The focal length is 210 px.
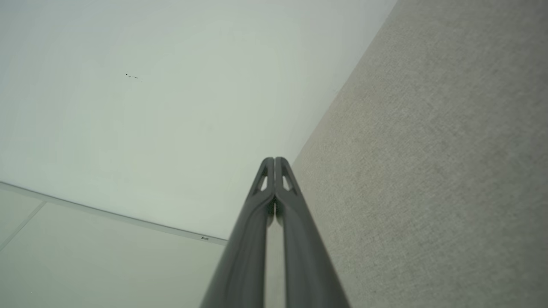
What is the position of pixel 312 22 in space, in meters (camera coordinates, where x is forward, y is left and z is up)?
(0.495, -0.094, 0.310)

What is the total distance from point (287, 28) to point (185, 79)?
305 mm

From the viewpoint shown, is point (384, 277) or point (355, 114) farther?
point (355, 114)

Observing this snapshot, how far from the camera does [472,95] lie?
14.8 cm

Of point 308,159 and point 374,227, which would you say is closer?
point 374,227

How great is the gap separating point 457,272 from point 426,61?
18.5 centimetres

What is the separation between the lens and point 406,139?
19.3 cm

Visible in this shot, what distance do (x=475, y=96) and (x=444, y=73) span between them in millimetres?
41

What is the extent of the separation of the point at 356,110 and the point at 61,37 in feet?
2.371

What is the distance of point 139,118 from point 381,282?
0.711 m

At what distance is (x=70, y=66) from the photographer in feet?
1.782

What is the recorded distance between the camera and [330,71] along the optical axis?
1.835ft

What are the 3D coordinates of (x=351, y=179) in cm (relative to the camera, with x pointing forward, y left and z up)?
(25.6, -9.6, -3.3)

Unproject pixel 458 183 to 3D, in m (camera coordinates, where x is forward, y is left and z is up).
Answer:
(0.141, -0.129, -0.022)

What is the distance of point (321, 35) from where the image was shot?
20.09 inches

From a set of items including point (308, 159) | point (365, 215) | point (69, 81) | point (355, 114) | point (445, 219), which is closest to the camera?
point (445, 219)

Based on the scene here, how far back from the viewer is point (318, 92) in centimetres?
59.4

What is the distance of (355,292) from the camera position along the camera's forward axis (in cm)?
19.6

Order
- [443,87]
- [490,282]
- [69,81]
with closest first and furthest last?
[490,282] < [443,87] < [69,81]

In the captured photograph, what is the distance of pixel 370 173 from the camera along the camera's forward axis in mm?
225

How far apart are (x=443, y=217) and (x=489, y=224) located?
0.027 m

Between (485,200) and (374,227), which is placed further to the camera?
(374,227)

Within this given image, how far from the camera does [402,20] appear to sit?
10.40 inches
